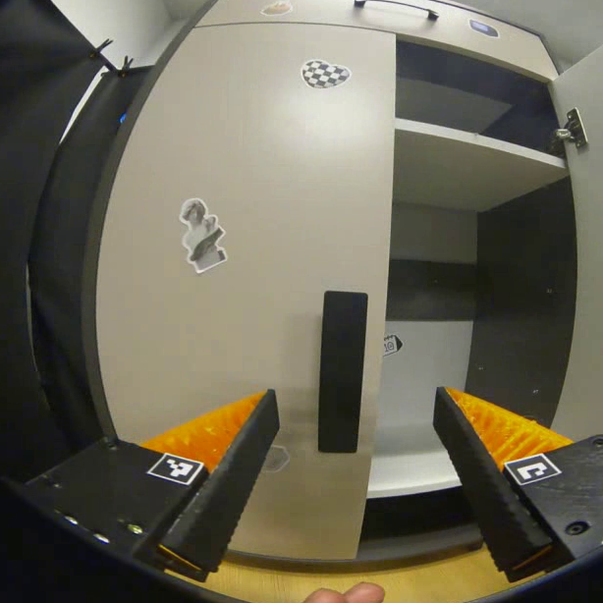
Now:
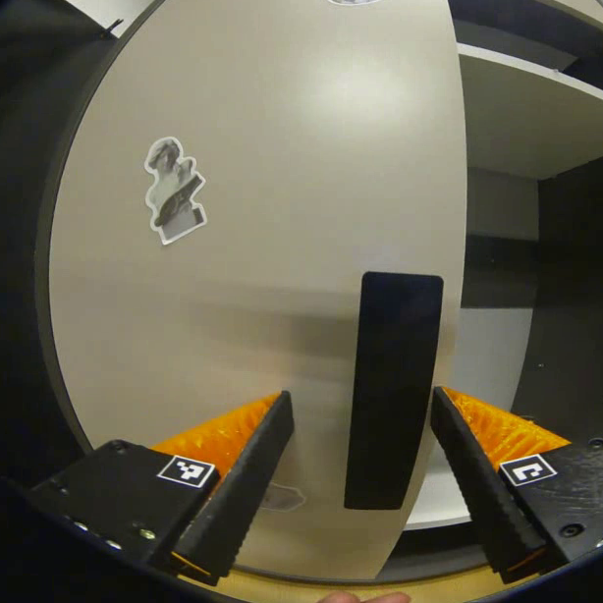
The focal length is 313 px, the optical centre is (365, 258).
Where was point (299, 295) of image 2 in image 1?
[287, 304]
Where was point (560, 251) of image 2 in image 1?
[493, 272]
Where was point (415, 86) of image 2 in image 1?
[362, 166]
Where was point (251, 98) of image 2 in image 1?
[253, 173]
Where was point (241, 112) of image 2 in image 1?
[246, 183]
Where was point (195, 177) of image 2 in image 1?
[218, 229]
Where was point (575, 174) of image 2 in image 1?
[505, 207]
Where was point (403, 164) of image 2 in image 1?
[351, 222]
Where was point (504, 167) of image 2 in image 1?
[447, 204]
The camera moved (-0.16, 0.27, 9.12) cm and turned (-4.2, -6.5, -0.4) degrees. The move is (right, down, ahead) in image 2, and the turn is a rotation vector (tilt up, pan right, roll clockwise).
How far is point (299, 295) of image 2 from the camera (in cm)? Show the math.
In image 1: (287, 304)
Lens distortion: too large to triangulate
Depth ~ 13.8 cm
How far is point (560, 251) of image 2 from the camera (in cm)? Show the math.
In image 1: (493, 272)
Lens distortion: too large to triangulate
Depth ~ 37.1 cm
